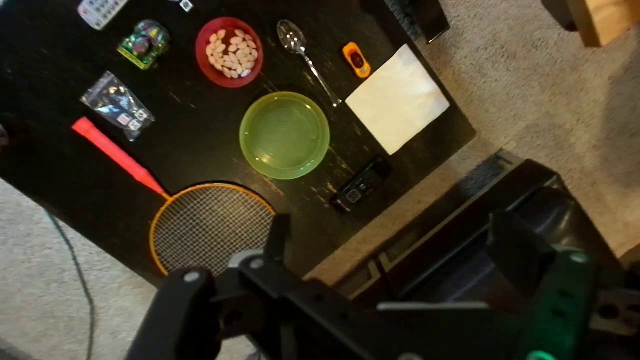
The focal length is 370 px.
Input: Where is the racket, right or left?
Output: Left.
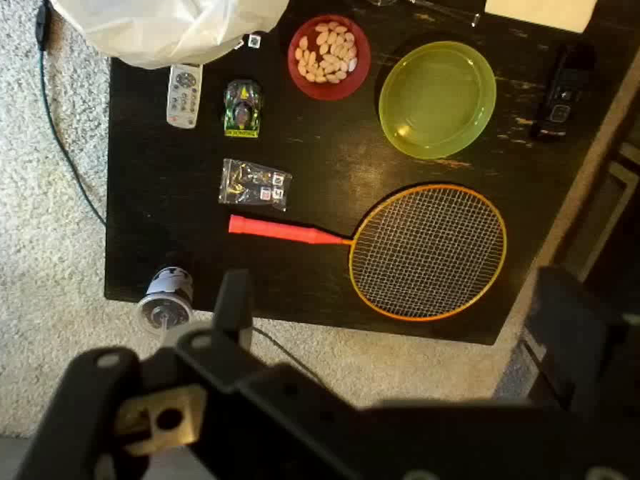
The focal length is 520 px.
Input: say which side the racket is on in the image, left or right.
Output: Right.
